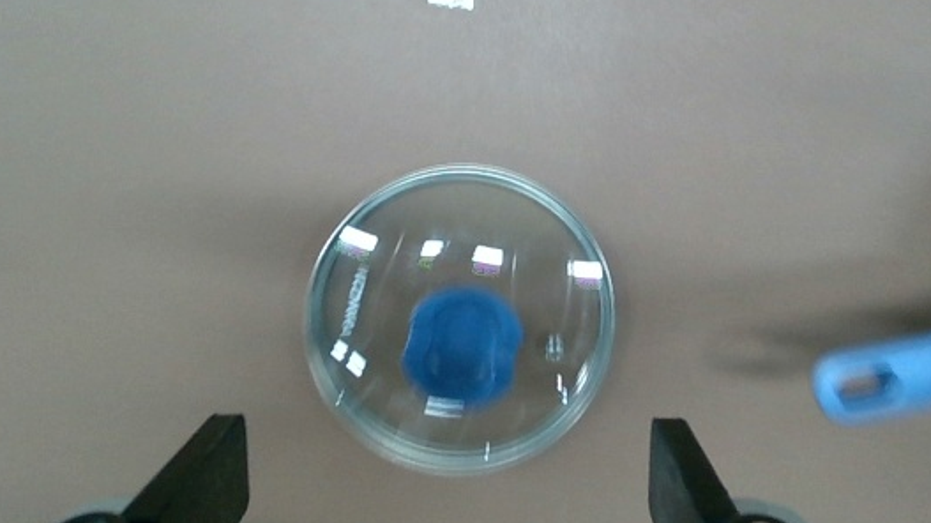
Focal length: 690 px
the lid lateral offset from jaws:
2.4 inches to the left
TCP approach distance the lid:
8.5 inches
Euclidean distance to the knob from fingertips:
6.7 inches
